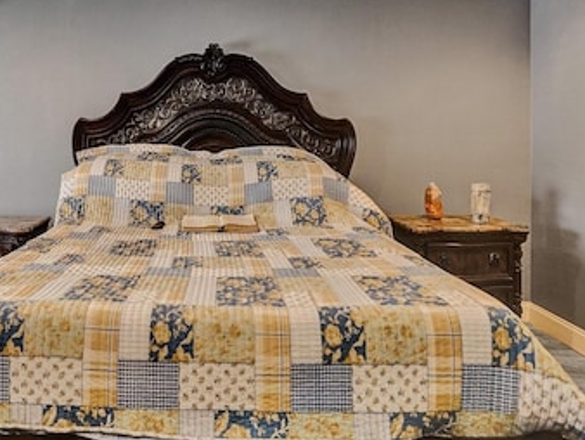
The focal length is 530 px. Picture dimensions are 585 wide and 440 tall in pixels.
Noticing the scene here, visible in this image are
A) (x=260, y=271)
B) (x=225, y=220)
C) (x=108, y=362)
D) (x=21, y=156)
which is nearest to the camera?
(x=108, y=362)

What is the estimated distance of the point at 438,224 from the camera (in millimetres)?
3258

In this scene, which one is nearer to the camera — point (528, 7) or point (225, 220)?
point (225, 220)

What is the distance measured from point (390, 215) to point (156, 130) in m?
1.58

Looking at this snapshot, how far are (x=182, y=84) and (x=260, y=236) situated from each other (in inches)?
50.0

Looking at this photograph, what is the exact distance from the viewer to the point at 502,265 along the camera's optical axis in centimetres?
324

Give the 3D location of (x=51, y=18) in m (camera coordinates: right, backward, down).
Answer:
(-1.56, -3.12, -1.30)

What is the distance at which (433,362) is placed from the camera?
1.52 metres

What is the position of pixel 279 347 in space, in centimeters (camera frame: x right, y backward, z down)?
(-4, -145, 32)

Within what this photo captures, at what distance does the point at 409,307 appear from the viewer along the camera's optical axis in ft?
5.13

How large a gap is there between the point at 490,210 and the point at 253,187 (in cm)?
173

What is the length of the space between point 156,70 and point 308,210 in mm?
1395

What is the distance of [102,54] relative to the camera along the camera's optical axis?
3199mm

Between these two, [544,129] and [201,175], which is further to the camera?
[544,129]

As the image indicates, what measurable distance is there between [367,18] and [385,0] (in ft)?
0.52

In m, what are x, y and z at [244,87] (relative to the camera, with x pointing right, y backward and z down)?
(-0.30, -3.27, -0.83)

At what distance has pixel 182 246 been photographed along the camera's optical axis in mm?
2224

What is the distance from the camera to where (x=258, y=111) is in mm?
3297

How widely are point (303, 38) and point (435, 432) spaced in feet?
8.31

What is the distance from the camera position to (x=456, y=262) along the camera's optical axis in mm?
3196

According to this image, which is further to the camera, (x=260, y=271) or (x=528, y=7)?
(x=528, y=7)

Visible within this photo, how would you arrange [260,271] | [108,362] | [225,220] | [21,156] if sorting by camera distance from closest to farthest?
[108,362]
[260,271]
[225,220]
[21,156]

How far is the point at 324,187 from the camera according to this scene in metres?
2.93
